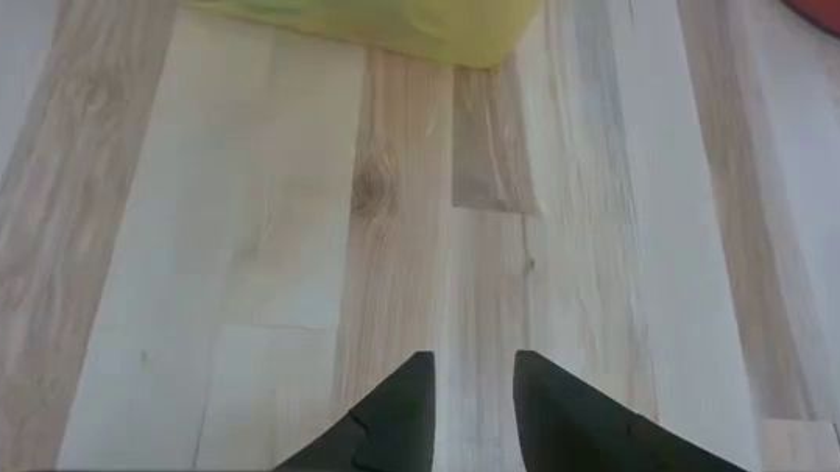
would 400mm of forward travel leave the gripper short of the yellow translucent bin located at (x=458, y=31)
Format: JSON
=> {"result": false}
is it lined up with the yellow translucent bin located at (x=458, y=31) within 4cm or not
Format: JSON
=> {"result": false}
